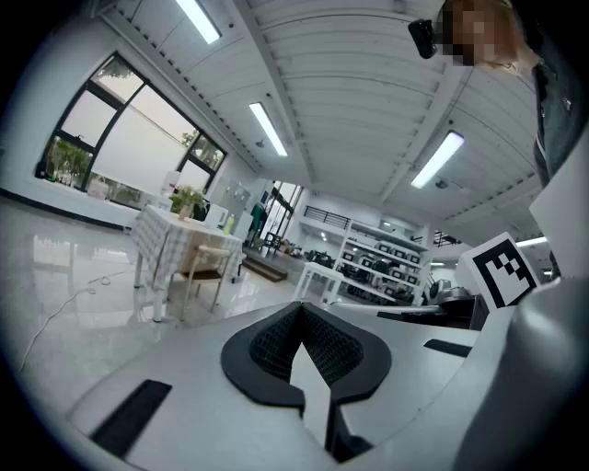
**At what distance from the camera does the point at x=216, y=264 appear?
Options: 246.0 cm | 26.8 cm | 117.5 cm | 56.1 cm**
117.5 cm

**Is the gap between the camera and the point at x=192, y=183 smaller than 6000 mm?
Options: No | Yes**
Yes

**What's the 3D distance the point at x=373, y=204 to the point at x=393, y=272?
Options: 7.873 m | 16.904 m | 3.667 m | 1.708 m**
1.708 m

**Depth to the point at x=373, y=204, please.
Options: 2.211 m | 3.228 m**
3.228 m

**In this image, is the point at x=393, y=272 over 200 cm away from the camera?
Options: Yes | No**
Yes

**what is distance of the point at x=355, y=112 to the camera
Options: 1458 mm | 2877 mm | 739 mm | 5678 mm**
1458 mm

